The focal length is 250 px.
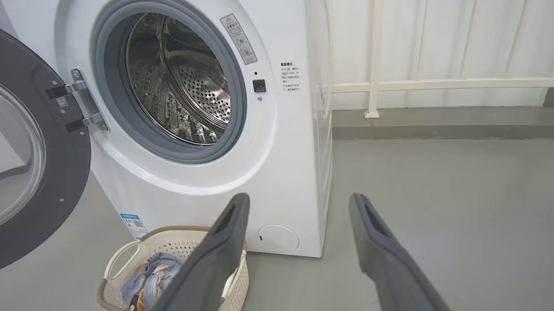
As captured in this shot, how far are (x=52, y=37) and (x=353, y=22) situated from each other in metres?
0.988

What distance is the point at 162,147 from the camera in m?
0.573

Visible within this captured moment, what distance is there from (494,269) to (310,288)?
422 mm

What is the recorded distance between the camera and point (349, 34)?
1.070 metres

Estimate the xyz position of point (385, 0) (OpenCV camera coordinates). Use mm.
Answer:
(431, -619, 990)

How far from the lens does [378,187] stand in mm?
859

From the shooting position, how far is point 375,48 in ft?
3.405

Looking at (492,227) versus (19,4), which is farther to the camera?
(492,227)

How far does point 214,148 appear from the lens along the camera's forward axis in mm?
534

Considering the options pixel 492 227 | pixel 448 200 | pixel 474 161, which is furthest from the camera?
pixel 474 161

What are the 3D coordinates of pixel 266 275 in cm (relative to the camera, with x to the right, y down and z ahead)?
(-2.7, 29.4, 61.7)

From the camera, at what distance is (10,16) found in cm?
48.7

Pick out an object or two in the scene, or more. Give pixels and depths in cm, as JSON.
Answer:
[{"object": "light-blue clothes", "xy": [150, 281], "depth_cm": 54.6}, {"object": "white washing machine", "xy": [291, 145], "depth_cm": 46.6}, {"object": "cream basket", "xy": [168, 240], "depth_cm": 64.1}, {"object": "white railing", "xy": [466, 84], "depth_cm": 103.1}]

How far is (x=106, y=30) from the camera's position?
460 mm

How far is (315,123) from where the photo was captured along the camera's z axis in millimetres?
455

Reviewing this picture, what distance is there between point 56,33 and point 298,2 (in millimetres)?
452

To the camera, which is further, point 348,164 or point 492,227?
point 348,164

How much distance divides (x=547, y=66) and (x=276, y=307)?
1344mm
